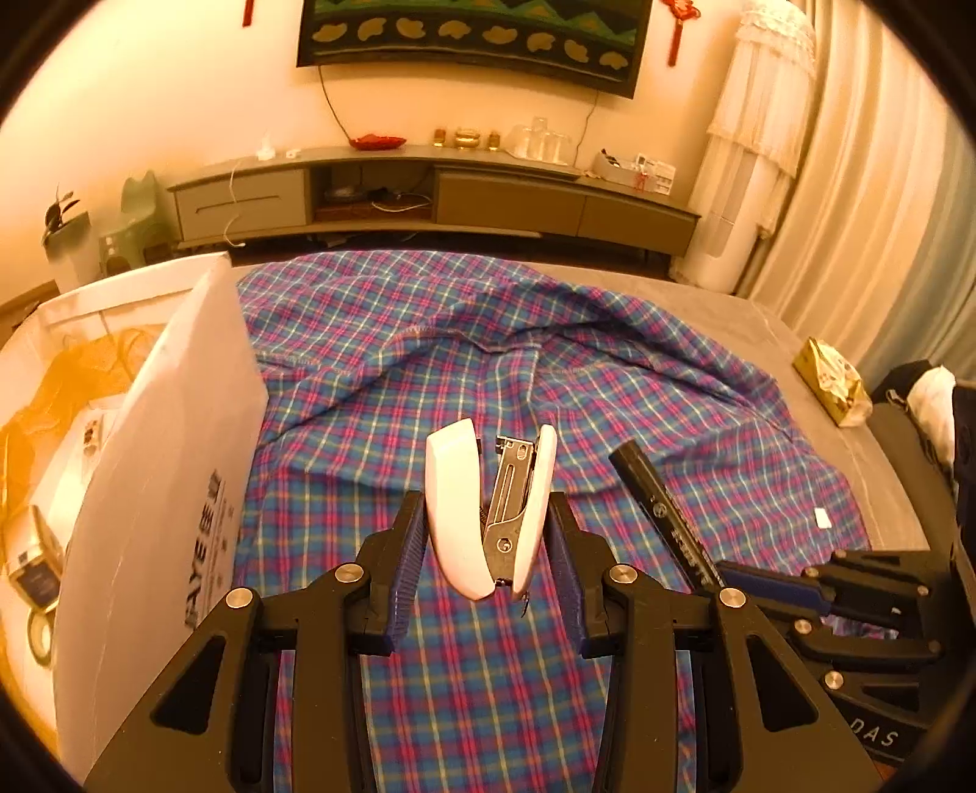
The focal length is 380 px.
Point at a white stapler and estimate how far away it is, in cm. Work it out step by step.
Location: (482, 549)
Endpoints: (427, 505), (545, 515)
Apparent size = sqrt((545 - 427)**2 + (515 - 505)**2) = 118 px
True size ~ 3.5 cm
Depth = focal length * true size / apparent size = 380 * 3.5 / 118 = 11.3 cm
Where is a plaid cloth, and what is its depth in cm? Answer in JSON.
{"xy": [635, 370], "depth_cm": 33.0}
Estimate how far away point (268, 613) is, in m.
0.066
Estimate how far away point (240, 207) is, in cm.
108.5
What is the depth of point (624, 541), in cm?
21.3
